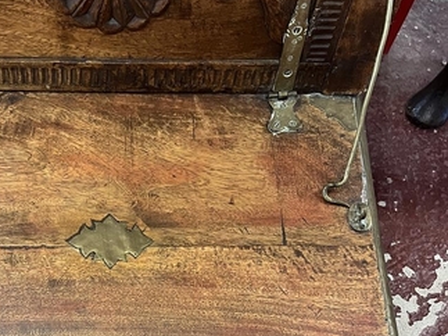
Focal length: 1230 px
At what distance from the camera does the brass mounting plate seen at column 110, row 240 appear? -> 106.2cm.
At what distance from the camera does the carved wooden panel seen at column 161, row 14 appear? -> 105.0cm.
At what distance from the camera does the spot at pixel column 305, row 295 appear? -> 104.7cm.
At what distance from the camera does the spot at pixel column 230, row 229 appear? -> 107.4cm.
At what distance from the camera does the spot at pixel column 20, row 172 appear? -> 109.6cm.
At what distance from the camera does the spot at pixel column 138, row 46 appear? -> 108.3cm.
